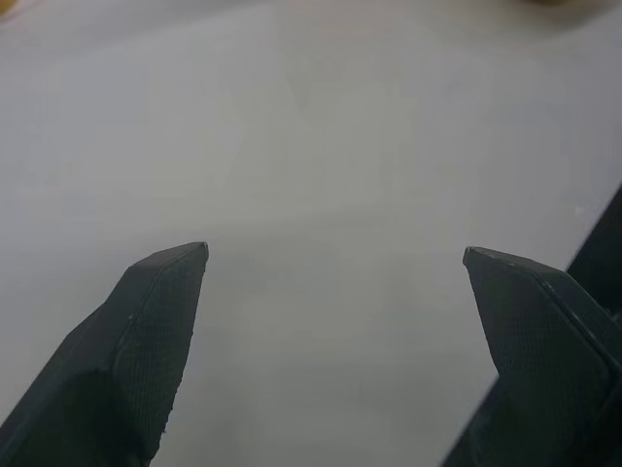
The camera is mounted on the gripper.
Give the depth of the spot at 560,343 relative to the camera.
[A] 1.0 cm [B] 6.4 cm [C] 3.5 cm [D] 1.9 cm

[B] 6.4 cm

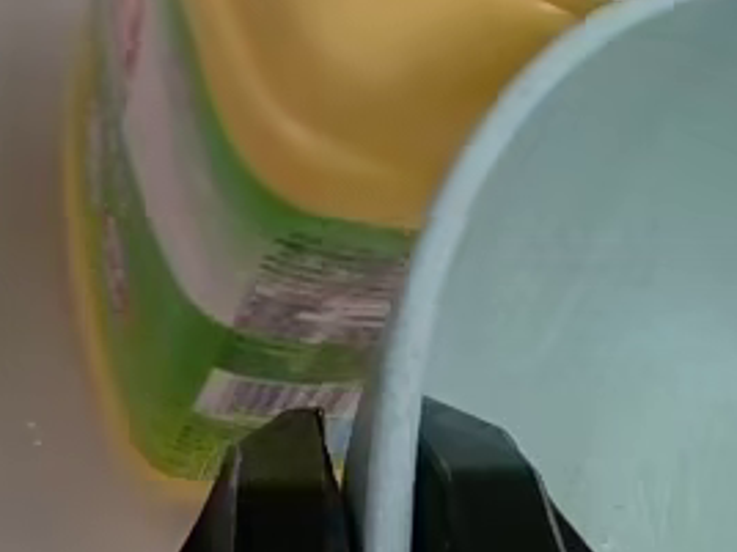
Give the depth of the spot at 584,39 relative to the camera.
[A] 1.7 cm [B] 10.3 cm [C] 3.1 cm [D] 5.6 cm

[B] 10.3 cm

